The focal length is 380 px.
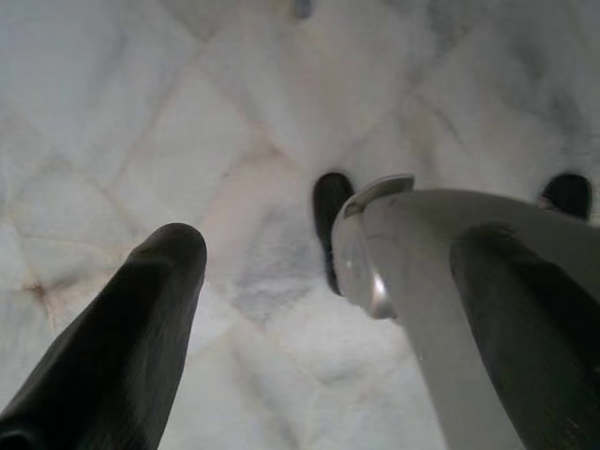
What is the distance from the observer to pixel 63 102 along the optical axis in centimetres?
56.4

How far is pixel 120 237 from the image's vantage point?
23.42 inches

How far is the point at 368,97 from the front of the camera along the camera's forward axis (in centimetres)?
55.3

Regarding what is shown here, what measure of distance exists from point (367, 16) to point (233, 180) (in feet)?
0.987

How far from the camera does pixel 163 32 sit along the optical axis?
0.545m

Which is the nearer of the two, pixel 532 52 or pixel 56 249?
pixel 532 52

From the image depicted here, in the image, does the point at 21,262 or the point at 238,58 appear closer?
the point at 238,58

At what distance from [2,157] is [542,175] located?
81.5 centimetres

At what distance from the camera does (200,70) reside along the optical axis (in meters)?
0.552

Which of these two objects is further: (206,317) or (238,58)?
(206,317)

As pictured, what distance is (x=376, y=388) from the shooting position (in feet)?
2.054

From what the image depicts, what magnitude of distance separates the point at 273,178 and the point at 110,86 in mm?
274

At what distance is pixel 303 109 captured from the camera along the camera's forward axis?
0.557m

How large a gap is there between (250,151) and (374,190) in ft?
1.066

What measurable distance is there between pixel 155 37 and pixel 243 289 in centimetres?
39.4

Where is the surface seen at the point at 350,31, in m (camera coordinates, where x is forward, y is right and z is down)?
(0.537, 0.066, -0.270)

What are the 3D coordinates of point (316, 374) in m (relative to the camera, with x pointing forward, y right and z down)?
(0.624, 0.021, 0.248)

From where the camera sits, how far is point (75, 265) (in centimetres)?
60.3

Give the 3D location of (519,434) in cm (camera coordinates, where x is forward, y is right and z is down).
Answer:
(7.6, 4.3, 4.2)

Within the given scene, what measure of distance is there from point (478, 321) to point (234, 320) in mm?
563

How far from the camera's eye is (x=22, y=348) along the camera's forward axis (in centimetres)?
62.5
